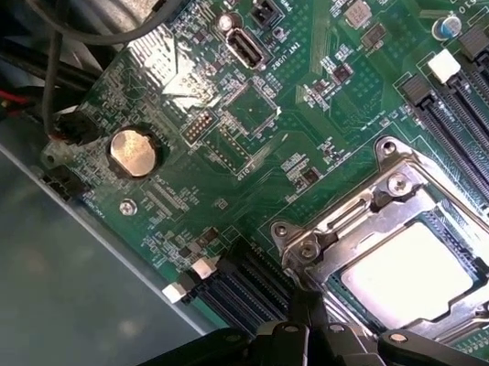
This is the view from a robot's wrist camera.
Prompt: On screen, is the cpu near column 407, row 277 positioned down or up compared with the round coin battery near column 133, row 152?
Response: down

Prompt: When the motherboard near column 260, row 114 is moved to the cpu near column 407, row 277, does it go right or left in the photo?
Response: right

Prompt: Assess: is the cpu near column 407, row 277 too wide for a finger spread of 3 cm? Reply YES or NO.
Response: YES

